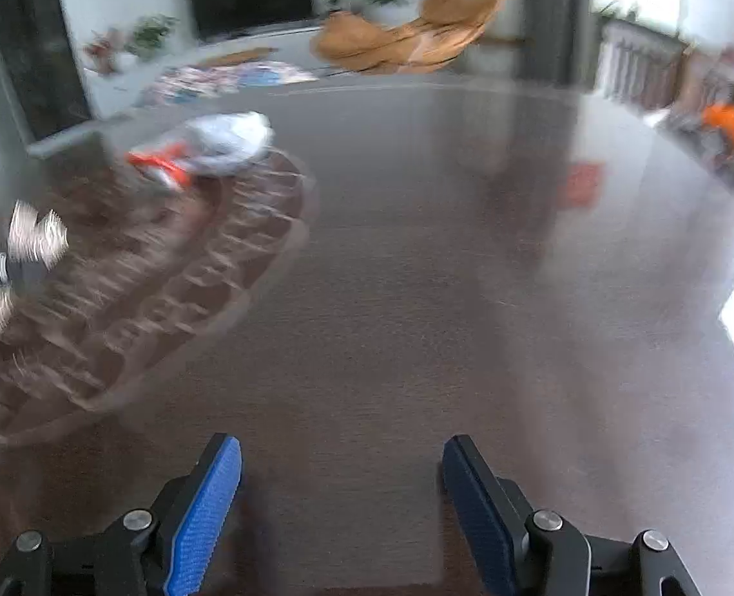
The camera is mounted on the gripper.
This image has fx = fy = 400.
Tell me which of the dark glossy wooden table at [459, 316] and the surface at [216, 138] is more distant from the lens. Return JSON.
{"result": "surface at [216, 138]"}
